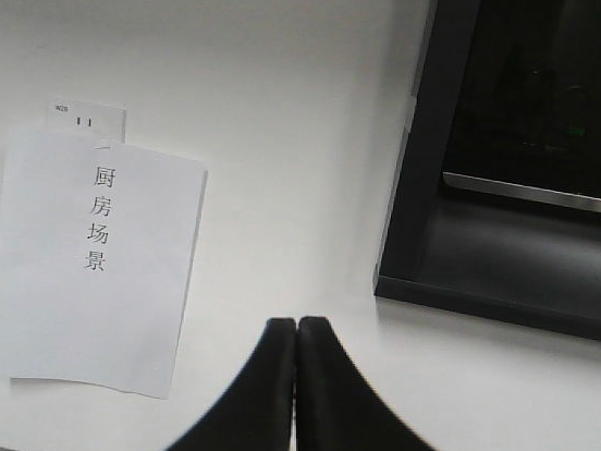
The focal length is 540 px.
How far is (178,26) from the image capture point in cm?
55.4

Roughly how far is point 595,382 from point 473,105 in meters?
0.330

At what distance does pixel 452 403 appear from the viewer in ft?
1.987

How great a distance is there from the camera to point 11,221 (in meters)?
0.590

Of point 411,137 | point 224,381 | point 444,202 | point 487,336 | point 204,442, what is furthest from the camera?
point 224,381

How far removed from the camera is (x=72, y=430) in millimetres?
663

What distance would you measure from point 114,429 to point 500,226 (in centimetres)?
50.5

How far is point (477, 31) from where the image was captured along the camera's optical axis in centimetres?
50.9

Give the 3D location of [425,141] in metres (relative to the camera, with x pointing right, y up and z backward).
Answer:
(0.115, 0.078, -0.494)

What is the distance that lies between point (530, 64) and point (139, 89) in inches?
15.44

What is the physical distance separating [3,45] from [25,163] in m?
0.128

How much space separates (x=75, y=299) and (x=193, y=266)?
14.0 centimetres

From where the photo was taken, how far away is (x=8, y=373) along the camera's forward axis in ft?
2.071

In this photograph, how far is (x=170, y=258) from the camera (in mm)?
602

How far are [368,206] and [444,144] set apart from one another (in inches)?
4.43

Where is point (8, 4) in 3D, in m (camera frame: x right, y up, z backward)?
(-0.307, 0.233, -0.568)

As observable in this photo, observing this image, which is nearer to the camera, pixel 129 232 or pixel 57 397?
pixel 129 232

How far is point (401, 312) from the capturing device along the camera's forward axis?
59.2 centimetres

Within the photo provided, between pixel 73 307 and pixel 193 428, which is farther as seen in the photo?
pixel 73 307

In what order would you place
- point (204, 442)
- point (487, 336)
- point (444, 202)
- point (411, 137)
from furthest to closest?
1. point (487, 336)
2. point (444, 202)
3. point (411, 137)
4. point (204, 442)

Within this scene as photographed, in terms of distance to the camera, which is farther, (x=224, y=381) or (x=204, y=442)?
(x=224, y=381)

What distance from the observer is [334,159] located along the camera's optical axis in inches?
22.27

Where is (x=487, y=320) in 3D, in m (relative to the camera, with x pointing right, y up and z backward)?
(0.202, -0.103, -0.584)
